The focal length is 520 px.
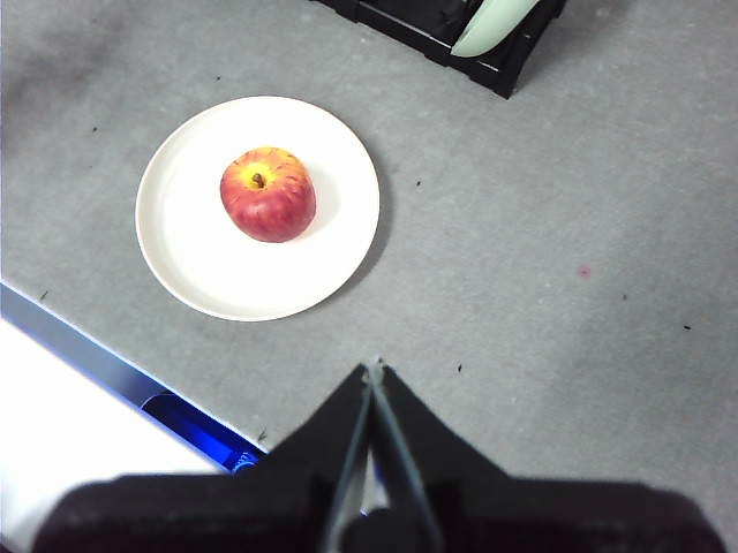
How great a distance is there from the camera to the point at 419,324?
42.6 centimetres

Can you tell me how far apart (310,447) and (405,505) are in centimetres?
1.9

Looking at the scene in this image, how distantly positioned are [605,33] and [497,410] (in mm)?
373

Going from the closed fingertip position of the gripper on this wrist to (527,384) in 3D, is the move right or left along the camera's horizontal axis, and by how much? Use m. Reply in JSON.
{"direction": "right", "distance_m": 0.117}

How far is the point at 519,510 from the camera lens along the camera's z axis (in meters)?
0.054

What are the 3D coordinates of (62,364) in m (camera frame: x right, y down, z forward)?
(-0.253, 0.072, 0.419)

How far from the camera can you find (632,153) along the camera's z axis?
464mm

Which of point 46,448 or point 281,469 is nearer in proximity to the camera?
point 281,469

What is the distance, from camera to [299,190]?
1.296 ft

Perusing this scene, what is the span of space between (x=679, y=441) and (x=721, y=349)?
0.082 meters

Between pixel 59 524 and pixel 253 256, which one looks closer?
pixel 59 524

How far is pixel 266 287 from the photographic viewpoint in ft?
1.416

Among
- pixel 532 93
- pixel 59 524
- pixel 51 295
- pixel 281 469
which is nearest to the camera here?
pixel 59 524

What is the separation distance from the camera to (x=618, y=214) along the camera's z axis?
1.470 feet

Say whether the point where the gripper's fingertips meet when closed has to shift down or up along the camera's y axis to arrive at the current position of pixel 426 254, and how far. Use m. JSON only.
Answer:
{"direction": "up", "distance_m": 0.044}

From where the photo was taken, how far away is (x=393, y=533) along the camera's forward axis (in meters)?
0.075

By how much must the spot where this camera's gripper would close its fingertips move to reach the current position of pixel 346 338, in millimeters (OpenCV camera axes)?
(-26, 26, 290)

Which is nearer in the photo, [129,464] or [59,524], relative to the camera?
[59,524]

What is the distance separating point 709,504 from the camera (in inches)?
15.10

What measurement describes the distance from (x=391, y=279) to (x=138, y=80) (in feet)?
1.016

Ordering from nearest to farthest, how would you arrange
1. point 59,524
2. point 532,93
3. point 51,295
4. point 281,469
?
point 59,524, point 281,469, point 51,295, point 532,93

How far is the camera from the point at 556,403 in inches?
15.95

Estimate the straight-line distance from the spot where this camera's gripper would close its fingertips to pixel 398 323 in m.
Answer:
0.293

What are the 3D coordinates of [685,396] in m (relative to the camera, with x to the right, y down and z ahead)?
(0.238, 0.095, 0.405)

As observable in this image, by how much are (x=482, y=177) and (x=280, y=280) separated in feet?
0.651

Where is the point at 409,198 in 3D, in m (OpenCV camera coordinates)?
(0.028, -0.067, 0.458)

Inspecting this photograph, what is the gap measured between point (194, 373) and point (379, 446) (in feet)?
1.125
